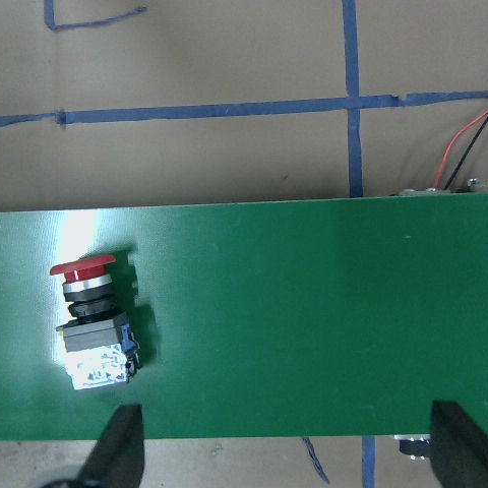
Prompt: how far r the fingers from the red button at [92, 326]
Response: approximately 16.5 centimetres

